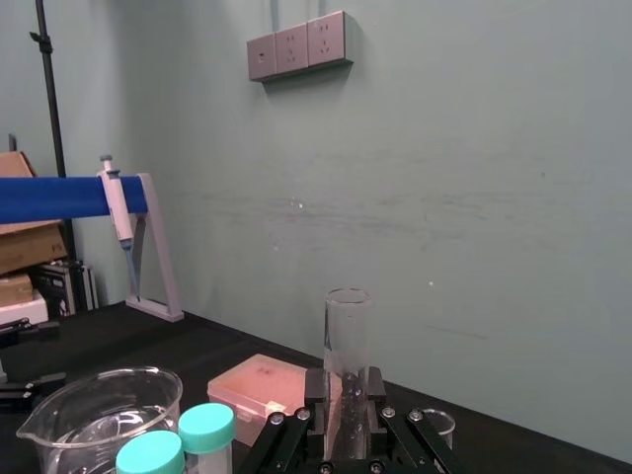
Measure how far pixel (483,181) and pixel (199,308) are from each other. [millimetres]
Looks like 930 mm.

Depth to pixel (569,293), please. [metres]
About 0.615 m from the camera.

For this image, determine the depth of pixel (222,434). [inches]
Roughly 9.2 in from the viewpoint.

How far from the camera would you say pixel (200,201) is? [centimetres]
It's 114.2 cm away.

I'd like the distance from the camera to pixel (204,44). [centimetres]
About 102.1 cm.

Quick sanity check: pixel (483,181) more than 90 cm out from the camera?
no

